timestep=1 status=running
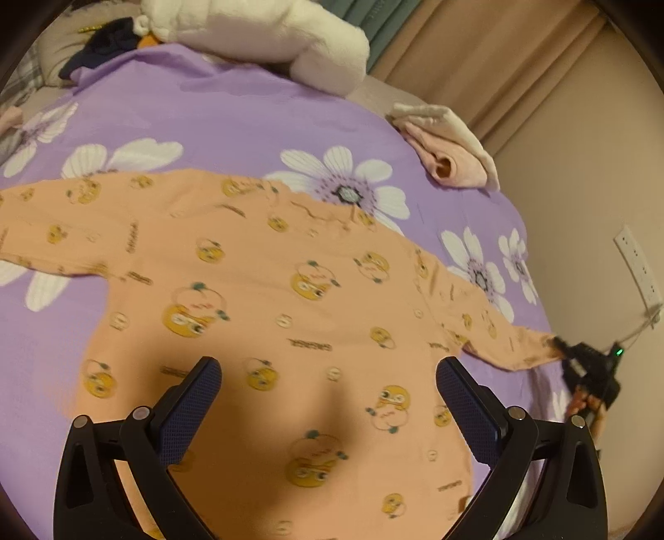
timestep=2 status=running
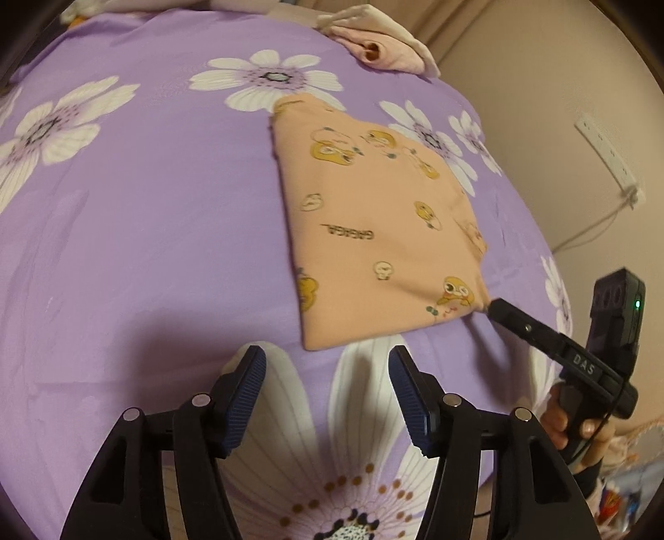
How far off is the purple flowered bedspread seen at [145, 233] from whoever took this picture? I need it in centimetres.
12.2
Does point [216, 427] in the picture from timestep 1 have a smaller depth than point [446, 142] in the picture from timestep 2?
Yes
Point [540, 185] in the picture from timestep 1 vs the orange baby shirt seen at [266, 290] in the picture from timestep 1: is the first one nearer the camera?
No
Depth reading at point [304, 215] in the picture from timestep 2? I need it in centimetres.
15.5
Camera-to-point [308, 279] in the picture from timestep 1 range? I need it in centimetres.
24.2
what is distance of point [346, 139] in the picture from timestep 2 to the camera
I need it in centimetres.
19.1
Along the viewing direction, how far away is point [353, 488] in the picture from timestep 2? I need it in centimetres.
10.8
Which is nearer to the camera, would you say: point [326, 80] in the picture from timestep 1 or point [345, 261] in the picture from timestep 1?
point [345, 261] in the picture from timestep 1
